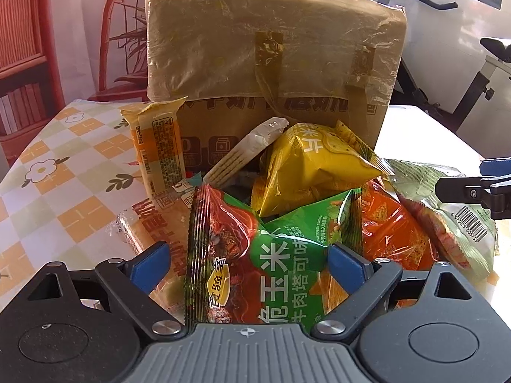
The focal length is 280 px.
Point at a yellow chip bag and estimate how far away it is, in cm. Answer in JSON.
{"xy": [313, 170], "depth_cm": 22.9}
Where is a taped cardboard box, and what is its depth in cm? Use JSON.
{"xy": [272, 51], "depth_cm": 25.8}
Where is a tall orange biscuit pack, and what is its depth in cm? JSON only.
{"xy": [160, 148], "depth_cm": 23.0}
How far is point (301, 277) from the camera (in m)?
0.139
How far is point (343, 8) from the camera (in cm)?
23.2
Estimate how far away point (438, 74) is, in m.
1.089
